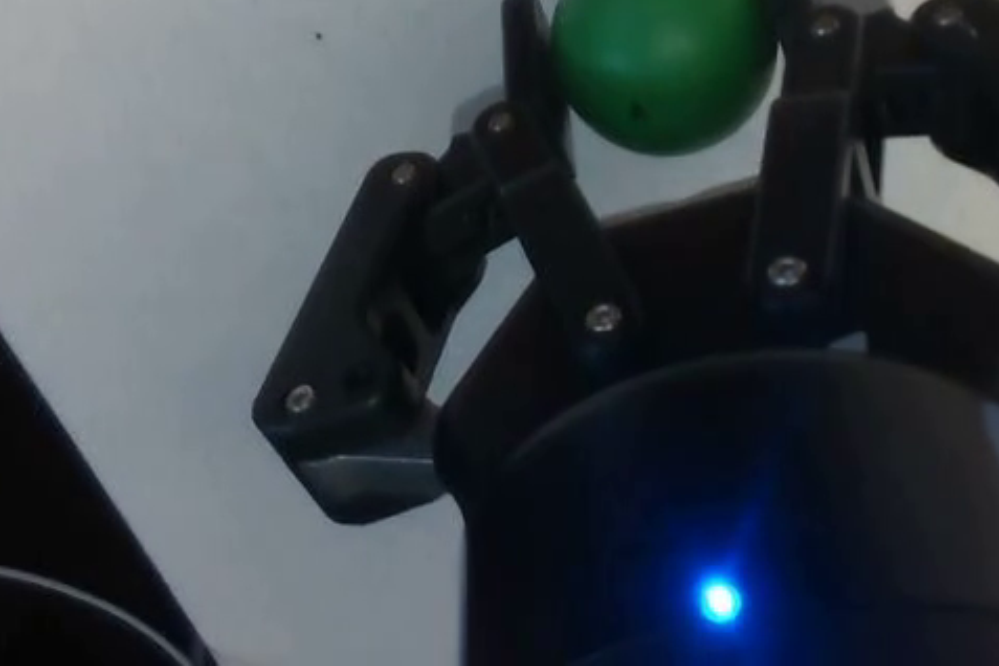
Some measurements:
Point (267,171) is zero millimetres above the table.
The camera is three hundred forty-two millimetres above the table.
